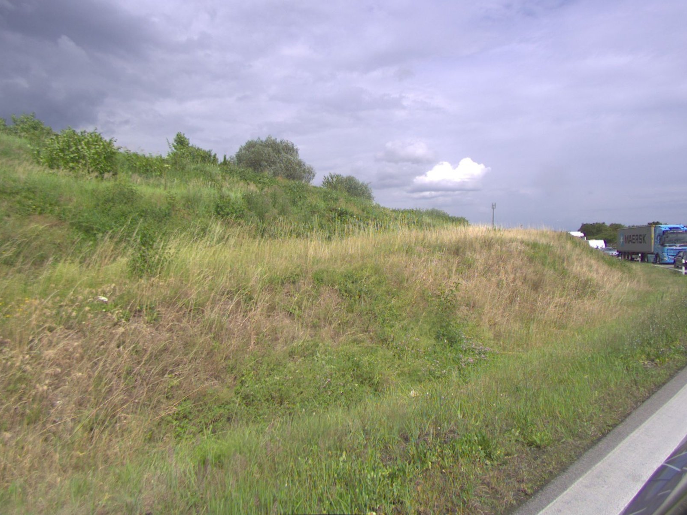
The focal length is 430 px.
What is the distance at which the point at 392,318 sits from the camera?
7.63m

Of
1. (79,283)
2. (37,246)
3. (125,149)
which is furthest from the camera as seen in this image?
(125,149)

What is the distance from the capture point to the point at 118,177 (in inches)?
542

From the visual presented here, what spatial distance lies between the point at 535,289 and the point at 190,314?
10786 millimetres

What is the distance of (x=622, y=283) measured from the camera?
65.8 feet

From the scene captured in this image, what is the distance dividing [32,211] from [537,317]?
12486mm

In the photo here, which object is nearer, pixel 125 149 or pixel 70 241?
pixel 70 241

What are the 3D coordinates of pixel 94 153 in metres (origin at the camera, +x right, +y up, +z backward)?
(-9.20, 3.70, -15.49)

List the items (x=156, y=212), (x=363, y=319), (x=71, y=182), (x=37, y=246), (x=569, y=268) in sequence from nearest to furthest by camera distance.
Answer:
(x=363, y=319) → (x=37, y=246) → (x=156, y=212) → (x=71, y=182) → (x=569, y=268)

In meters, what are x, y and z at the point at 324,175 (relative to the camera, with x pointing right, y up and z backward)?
(-3.03, 12.67, -68.11)

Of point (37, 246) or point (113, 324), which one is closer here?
point (113, 324)

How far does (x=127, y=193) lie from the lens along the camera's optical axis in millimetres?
11801

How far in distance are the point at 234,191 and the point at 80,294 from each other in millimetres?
13677

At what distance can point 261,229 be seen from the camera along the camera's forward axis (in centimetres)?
1481

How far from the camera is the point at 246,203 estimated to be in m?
15.9

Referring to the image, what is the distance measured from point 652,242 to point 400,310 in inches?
2011

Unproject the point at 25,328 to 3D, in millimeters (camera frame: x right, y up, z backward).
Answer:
(-3250, -702, -4295)

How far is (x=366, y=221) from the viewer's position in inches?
772

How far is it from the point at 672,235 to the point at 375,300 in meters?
49.3

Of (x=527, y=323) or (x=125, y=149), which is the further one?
(x=125, y=149)

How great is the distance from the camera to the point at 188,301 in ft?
19.2

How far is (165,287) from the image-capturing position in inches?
235

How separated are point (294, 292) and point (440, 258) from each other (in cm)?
618
